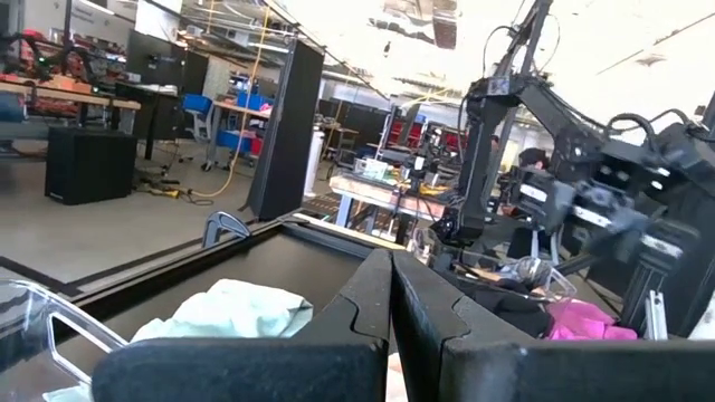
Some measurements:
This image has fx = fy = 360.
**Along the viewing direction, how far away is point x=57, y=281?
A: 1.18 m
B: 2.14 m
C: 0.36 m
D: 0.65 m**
B

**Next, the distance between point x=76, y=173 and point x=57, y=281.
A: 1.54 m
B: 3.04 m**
A

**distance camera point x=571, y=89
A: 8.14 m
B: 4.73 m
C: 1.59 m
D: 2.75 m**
B

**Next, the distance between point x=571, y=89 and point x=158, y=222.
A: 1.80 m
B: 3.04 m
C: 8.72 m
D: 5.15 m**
D

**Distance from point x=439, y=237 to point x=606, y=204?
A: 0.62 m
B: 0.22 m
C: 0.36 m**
C

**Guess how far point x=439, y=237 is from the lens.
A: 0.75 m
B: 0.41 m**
A

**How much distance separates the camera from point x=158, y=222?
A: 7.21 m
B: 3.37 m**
B

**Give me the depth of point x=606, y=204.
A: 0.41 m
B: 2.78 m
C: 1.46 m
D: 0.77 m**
A

